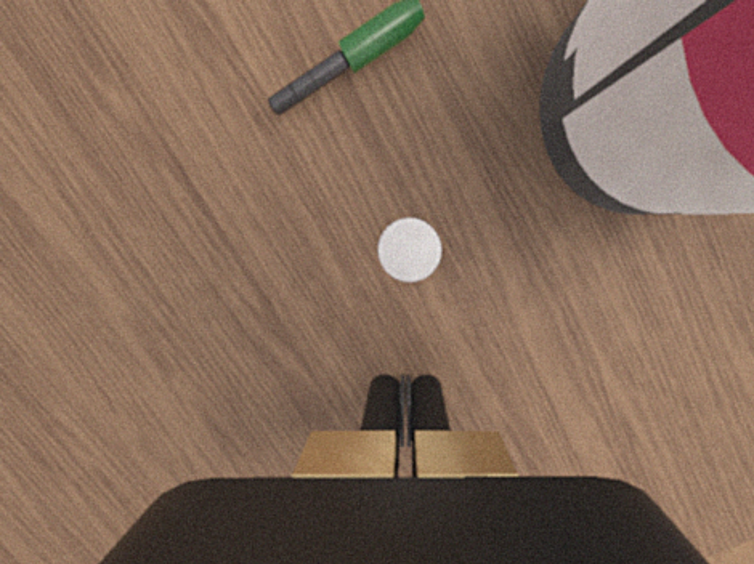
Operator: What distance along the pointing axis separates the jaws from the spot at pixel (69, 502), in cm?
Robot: 0.6 centimeters
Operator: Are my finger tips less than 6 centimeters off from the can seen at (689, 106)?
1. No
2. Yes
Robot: 1.
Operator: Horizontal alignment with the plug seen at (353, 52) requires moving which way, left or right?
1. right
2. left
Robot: 2.
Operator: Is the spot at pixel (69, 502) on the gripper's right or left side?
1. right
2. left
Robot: 2.
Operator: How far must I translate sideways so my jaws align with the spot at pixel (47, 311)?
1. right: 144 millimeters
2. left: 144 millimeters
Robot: 2.
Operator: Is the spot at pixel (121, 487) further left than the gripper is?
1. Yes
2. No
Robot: 1.
